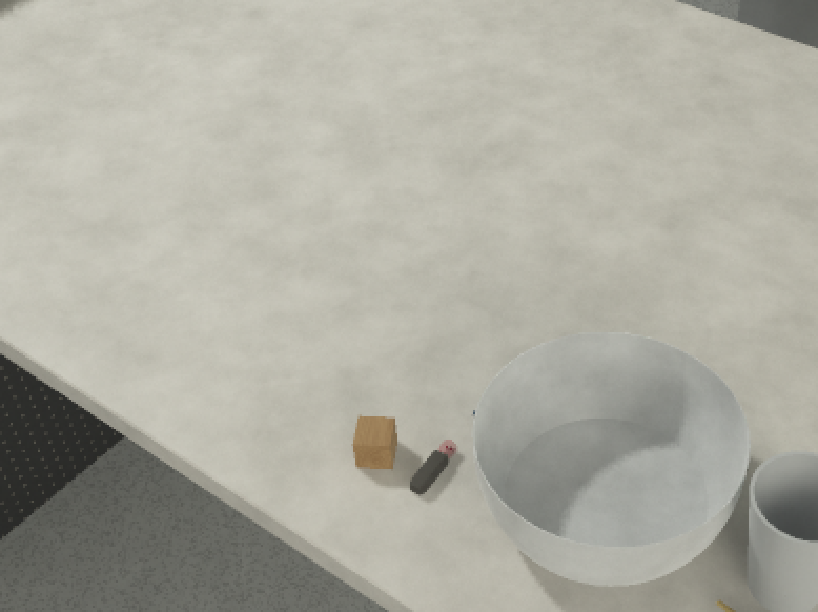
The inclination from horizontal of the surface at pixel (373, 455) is 88°.
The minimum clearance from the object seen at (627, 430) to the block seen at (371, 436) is 8 cm.
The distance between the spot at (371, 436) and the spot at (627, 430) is 22 cm.
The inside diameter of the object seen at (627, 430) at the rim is 21 cm.
